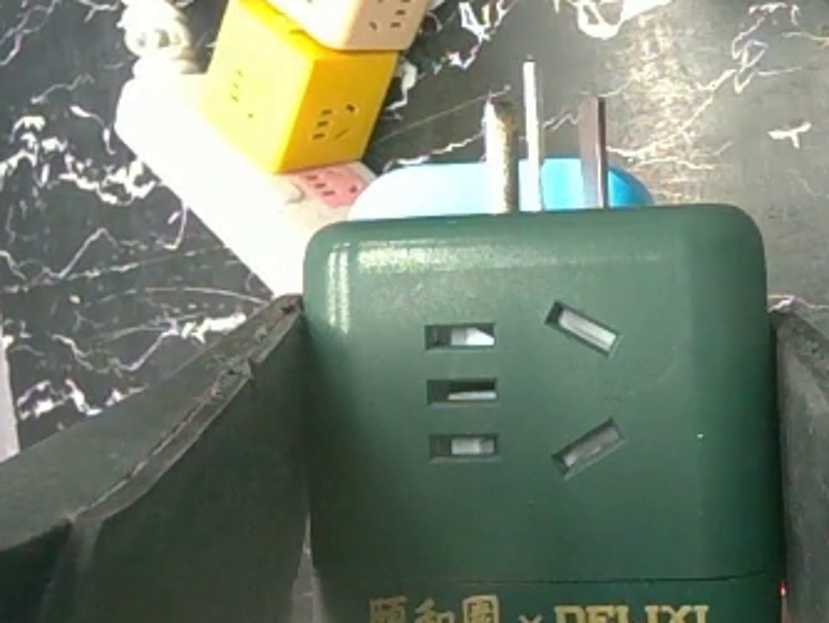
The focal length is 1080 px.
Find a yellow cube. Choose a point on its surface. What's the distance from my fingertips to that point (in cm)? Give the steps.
Where the fingertips would meet: pixel (539, 329), depth ≈ 14.9 cm
Yellow cube: pixel (294, 93), depth ≈ 46.6 cm
Forward = object depth - fingertip depth = 46.6 - 14.9 = 31.7 cm
Right of the fingertips ≈ -11.1 cm
Down from the fingertips ≈ -6.4 cm
Total distance = sqrt(forward^2 + right^2 + down^2) = sqrt(31.7^2 + (-11.1)^2 + (-6.4)^2) = 34.2 cm
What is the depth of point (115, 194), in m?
0.645
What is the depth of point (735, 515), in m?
0.119
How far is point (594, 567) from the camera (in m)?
0.118
